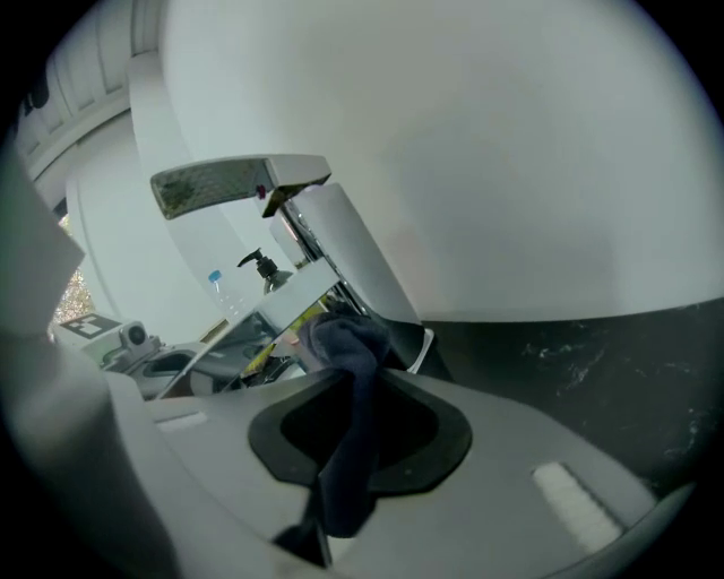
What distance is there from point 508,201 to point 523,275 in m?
0.051

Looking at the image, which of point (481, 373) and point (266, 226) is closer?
point (481, 373)

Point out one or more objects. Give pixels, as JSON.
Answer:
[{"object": "faucet column", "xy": [350, 267]}, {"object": "dark blue cloth", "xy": [345, 454]}]

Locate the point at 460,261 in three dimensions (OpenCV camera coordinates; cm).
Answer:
(7.3, -1.9, 11.8)

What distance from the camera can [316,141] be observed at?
0.129 m

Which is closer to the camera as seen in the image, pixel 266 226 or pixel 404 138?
pixel 404 138

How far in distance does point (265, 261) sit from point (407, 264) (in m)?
0.192

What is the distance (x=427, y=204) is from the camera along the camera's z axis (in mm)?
109

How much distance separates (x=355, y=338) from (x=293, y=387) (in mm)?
47

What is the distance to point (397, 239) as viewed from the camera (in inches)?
5.63

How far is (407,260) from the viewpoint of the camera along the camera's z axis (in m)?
0.150

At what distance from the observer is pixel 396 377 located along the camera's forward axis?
0.087 meters

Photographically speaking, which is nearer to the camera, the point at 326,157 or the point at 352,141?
the point at 352,141

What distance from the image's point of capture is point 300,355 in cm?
27.6

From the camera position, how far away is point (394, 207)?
127mm

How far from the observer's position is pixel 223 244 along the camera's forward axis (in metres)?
0.461

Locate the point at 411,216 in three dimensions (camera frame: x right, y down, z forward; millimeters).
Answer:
(36, -54, 123)

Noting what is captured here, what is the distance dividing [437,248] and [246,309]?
0.393 metres
